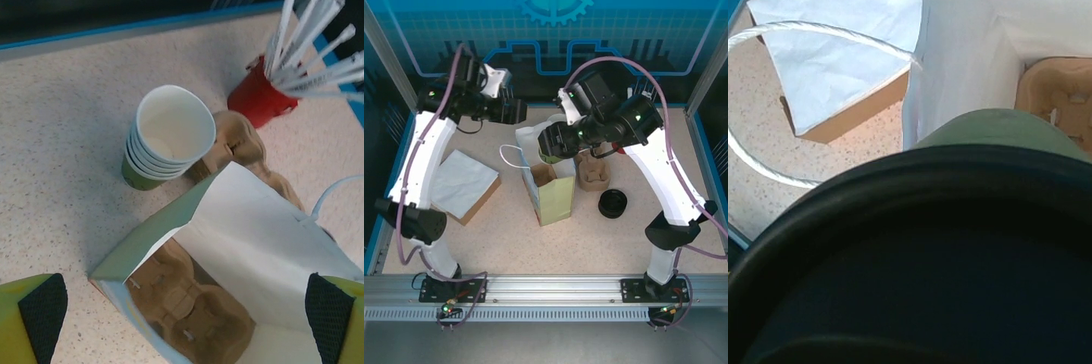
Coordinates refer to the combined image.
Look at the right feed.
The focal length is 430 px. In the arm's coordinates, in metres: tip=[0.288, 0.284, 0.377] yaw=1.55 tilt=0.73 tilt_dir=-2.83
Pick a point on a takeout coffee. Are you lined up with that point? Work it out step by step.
Takeout coffee: pixel (995, 287)
Going straight down, the gripper lands at: (976, 285)
Gap right in the picture ≈ 0.014 m
Gap up in the picture ≈ 0.005 m
Picture right, in the arm's axes = (cos(yaw), sin(yaw)) = (cos(1.55), sin(1.55)) = (0.021, 1.000)
Picture up, in the arm's axes = (-sin(yaw), cos(yaw)) = (-1.000, 0.021)
Move = gap right · picture right + gap up · picture up = 0.014 · (0.021, 1.000) + 0.005 · (-1.000, 0.021) = (-0.005, 0.014) m
Goal = tip + move = (0.288, 0.284) + (-0.005, 0.014) = (0.283, 0.298) m
Distance to move = √((-0.005)² + 0.014²) = 0.015 m
Lined up (within 0.02 m)? 0.015 < 0.02, so yes
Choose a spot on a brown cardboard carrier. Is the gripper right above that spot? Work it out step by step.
Brown cardboard carrier: pixel (1071, 104)
Going straight down, the gripper lands at: (976, 285)
Gap right in the picture ≈ 0.005 m
Gap up in the picture ≈ 0.134 m
Picture right, in the arm's axes = (cos(yaw), sin(yaw)) = (cos(1.55), sin(1.55)) = (0.021, 1.000)
Picture up, in the arm's axes = (-sin(yaw), cos(yaw)) = (-1.000, 0.021)
Move = gap right · picture right + gap up · picture up = 0.005 · (0.021, 1.000) + 0.134 · (-1.000, 0.021) = (-0.134, 0.008) m
Goal = tip + move = (0.288, 0.284) + (-0.134, 0.008) = (0.154, 0.292) m
Distance to move = √((-0.134)² + 0.008²) = 0.134 m
Lined up (within 0.02 m)? 0.134 ≥ 0.02, so no
